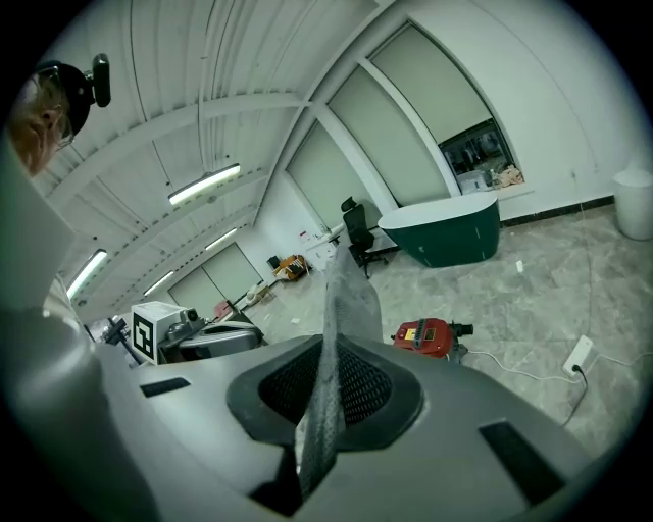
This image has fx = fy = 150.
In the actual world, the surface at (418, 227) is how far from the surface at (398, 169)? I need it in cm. 112.6 cm
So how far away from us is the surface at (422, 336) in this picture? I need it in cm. 55.2 cm
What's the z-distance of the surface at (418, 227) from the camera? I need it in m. 1.318 m
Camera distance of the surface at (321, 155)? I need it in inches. 98.0 in
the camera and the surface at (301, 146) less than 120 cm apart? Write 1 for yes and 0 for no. 0
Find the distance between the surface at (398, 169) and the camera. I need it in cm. 186.6 cm
